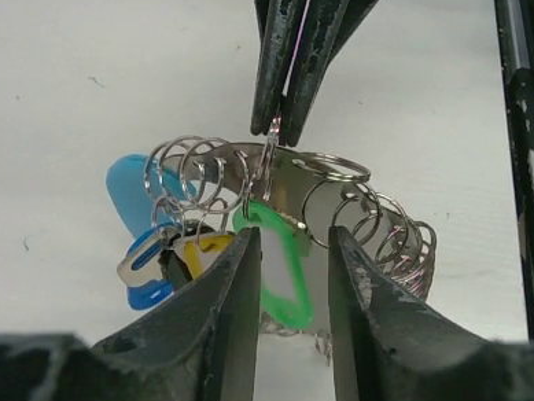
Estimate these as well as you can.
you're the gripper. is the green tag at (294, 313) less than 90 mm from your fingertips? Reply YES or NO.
YES
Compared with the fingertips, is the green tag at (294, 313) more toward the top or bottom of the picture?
bottom
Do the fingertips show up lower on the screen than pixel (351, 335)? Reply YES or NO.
NO
